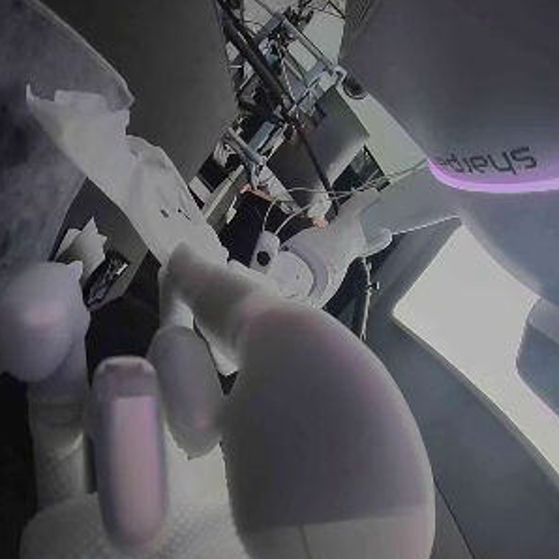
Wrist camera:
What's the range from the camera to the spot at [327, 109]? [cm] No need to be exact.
~127 cm
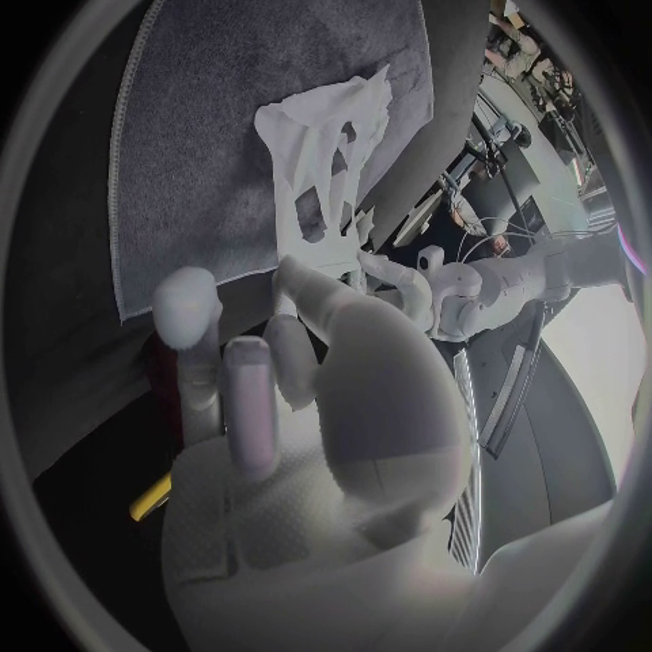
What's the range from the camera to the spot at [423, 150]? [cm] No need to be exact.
~26 cm
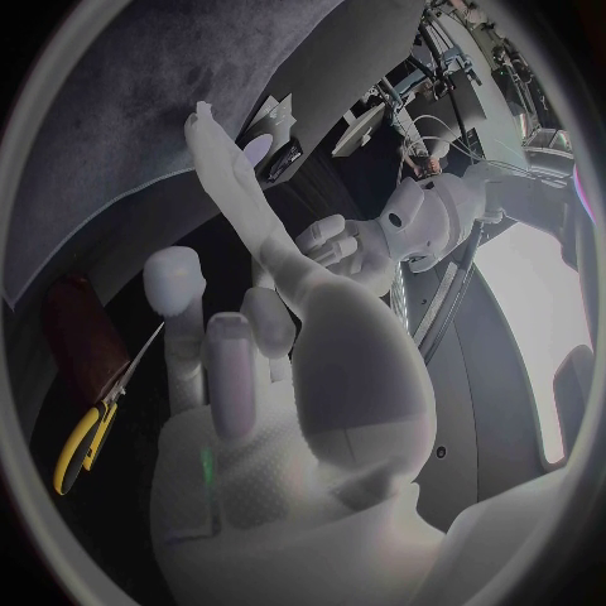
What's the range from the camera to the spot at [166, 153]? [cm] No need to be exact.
~12 cm
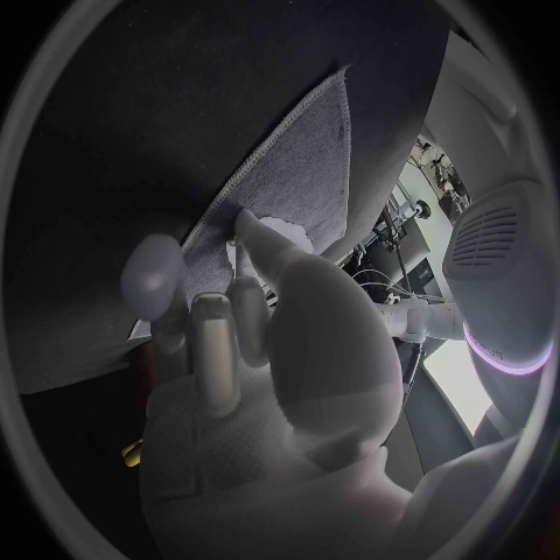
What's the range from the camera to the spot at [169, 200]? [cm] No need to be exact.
~8 cm
